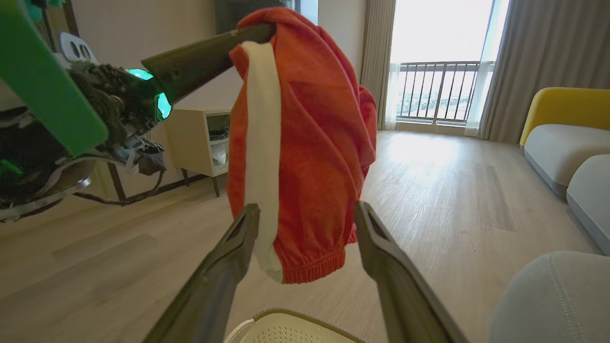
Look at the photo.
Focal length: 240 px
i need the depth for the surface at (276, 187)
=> 0.4 feet
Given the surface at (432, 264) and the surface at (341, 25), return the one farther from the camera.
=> the surface at (341, 25)
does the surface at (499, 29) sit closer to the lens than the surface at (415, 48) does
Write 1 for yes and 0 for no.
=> 1
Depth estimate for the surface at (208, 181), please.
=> 5.4 feet
